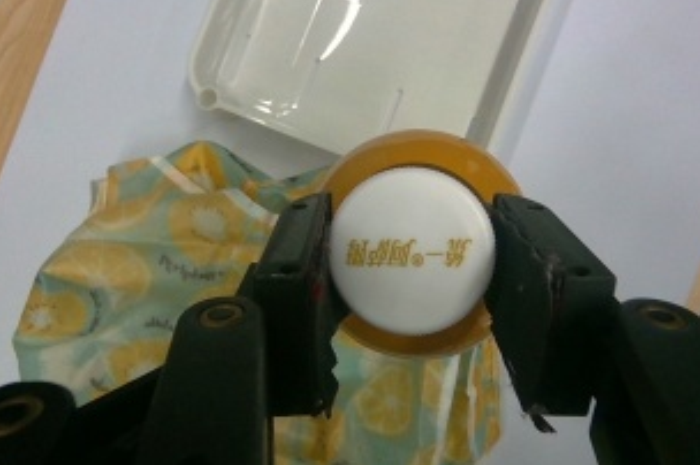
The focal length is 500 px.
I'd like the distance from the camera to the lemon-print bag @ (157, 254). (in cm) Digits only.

27.2

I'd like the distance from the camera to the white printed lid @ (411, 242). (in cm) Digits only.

9.5

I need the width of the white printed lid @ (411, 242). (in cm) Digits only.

3.1

